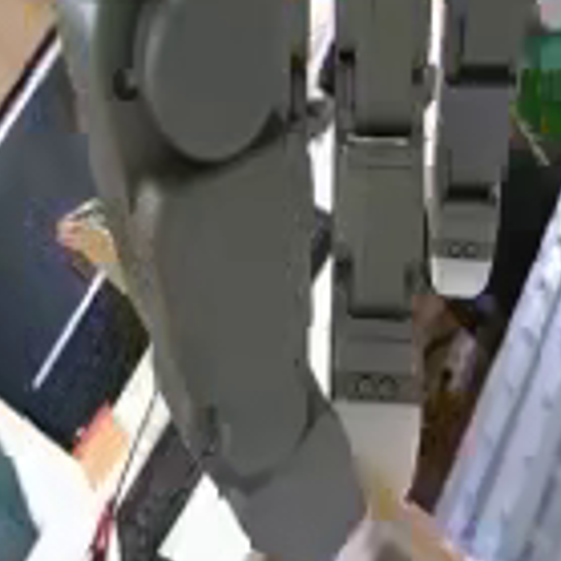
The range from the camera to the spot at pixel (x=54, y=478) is 185 cm.
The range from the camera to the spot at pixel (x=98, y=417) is 87 cm.
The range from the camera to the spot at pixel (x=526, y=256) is 81 cm.
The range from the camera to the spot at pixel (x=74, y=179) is 86 cm.
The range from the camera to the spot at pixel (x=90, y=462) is 84 cm.
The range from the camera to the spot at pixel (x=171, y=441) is 80 cm.
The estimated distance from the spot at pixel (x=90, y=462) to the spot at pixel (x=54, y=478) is 113 cm.
